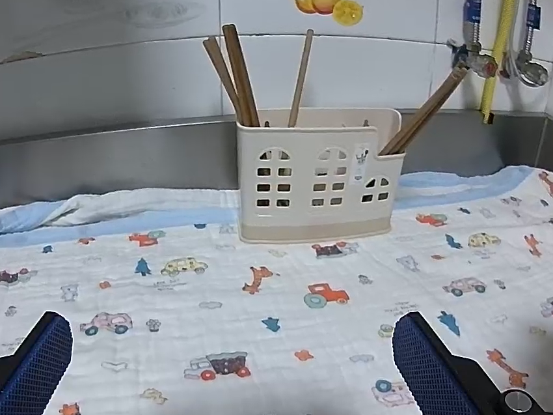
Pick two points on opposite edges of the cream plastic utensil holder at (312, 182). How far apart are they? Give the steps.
Actual size ≈ 15.8 cm
Edges: (319, 108), (323, 241)
Apparent size = sqrt((323 - 319)^2 + (241 - 108)^2) = 133 px
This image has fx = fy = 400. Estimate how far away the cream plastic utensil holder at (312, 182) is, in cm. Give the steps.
Depth = focal length * actual size / apparent size = 400 * 15.8 / 133 = 47.5 cm
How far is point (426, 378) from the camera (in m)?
0.08
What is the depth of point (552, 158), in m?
0.59
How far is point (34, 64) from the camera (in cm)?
45.6
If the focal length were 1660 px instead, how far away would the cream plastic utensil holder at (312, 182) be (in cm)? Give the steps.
Depth = focal length * actual size / apparent size = 1660 * 15.8 / 133 = 197.2 cm
